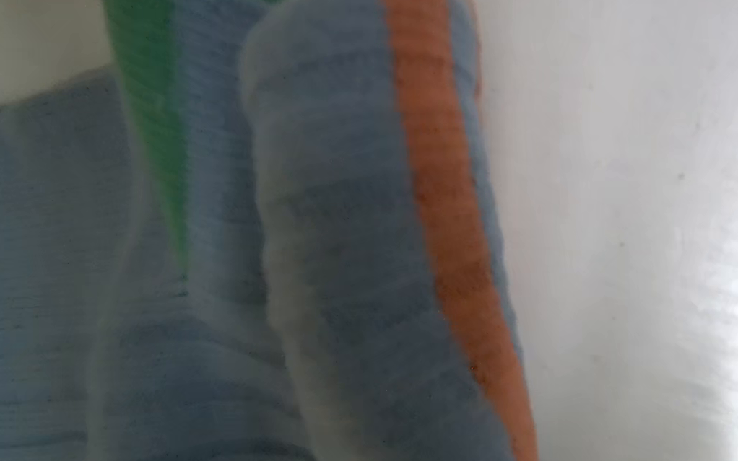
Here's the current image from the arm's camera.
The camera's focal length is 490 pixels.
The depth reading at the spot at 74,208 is 13.3 cm.
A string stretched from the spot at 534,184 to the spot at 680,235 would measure 2.8 cm.
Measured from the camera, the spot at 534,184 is 8.9 cm away.
